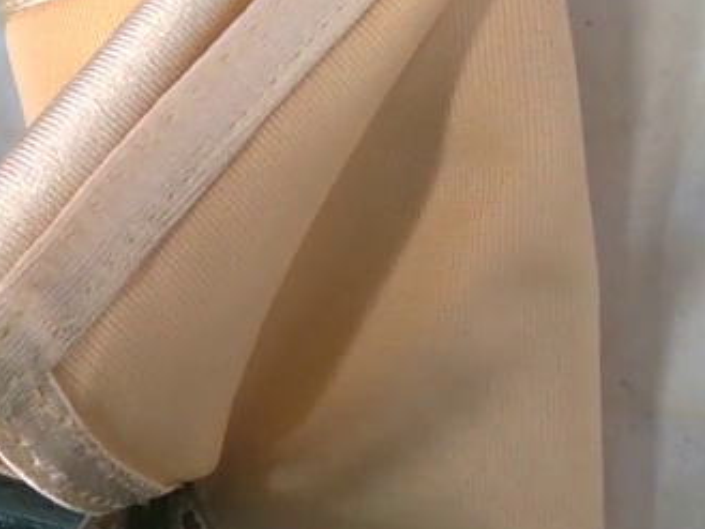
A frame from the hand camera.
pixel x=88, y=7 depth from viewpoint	13.7 cm
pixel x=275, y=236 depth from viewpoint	10.0 cm
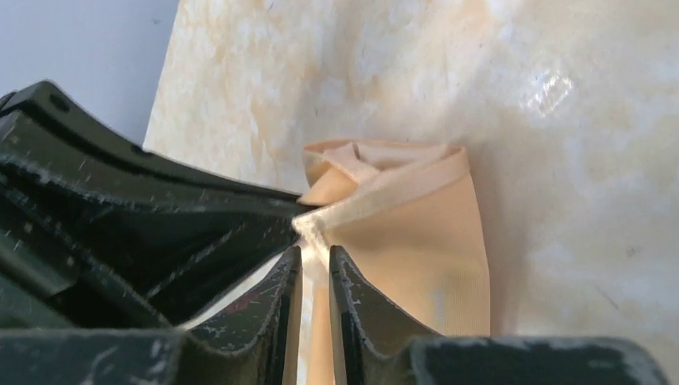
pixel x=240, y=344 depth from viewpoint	6.6 cm
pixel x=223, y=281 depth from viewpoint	17.5 cm
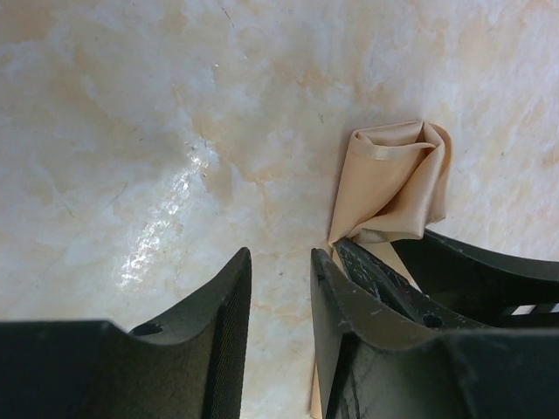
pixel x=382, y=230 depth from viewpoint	23.1 cm
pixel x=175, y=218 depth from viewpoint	18.5 cm
